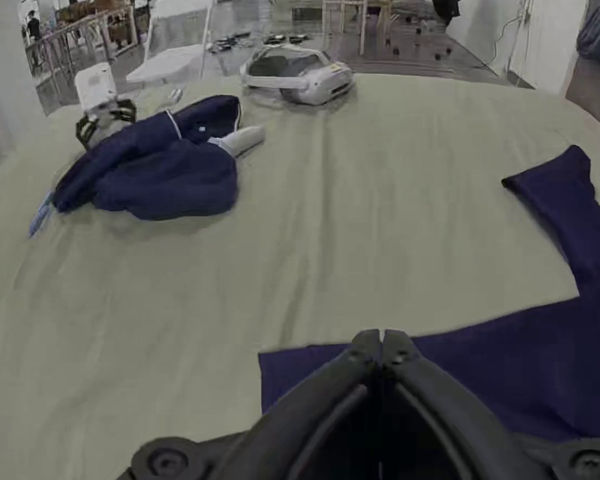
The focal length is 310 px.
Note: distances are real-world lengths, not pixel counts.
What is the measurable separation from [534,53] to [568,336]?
2.365 metres

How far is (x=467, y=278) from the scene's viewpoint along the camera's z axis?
12.72 inches

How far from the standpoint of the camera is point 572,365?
0.221m

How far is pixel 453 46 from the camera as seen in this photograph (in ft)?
8.821

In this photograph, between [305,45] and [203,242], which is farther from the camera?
[305,45]

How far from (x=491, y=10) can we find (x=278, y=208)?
3.134 meters

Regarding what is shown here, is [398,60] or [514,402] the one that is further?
[398,60]

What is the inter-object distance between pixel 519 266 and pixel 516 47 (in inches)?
99.11

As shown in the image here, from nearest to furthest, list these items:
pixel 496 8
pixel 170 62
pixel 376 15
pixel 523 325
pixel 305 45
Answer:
pixel 523 325
pixel 170 62
pixel 496 8
pixel 305 45
pixel 376 15

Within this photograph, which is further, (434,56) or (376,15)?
(376,15)

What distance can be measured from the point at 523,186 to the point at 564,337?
25.7 cm

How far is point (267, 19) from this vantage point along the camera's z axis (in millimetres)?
4004

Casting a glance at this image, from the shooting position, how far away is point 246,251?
0.390 m

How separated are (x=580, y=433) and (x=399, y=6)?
129.59 inches

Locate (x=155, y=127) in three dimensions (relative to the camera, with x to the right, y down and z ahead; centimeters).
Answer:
(-27.1, -19.0, 51.0)

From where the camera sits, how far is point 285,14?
3885 millimetres

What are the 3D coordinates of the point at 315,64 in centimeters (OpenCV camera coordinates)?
(1.8, -39.8, 63.6)

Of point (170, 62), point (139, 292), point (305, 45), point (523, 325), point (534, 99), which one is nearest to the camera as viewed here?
point (523, 325)

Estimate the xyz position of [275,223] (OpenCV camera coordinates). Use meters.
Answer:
(-0.033, -0.021, 0.416)

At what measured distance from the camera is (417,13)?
86.84 inches

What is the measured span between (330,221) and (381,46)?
119.78 inches

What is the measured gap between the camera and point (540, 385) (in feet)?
0.686

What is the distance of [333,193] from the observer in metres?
0.447
